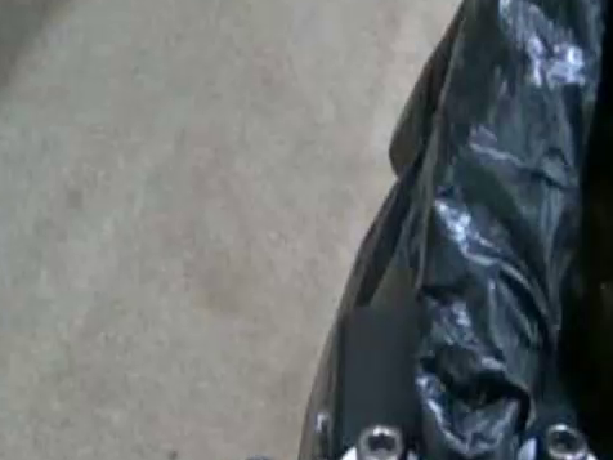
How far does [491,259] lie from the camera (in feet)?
0.337

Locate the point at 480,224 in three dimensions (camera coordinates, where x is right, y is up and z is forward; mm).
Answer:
(30, 1, 105)

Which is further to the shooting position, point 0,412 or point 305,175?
point 305,175

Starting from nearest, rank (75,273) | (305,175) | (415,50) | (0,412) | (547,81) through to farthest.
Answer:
(547,81) → (0,412) → (75,273) → (305,175) → (415,50)

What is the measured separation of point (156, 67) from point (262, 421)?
301 mm

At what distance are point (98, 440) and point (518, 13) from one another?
419 millimetres

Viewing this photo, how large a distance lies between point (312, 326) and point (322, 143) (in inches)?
6.55

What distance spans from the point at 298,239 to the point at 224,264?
7.3 cm

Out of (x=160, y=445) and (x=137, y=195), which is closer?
(x=160, y=445)

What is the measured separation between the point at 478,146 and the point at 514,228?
1.3cm

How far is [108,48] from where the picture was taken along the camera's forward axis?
649mm

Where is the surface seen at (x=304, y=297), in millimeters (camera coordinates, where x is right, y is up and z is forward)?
(0, -45, 562)

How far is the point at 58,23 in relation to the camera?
2.125ft

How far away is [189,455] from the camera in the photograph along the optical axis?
47.3 centimetres

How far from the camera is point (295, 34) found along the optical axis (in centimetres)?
72.2

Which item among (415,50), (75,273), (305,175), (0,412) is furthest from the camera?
(415,50)

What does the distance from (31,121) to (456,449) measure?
0.569 meters

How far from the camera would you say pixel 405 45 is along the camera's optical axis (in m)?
0.758

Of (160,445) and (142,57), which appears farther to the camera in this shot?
(142,57)

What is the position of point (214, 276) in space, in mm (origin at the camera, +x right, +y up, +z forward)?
(-77, -31, 550)

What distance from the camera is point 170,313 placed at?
52.5 cm

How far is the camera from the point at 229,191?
598mm

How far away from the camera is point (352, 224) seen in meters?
0.610
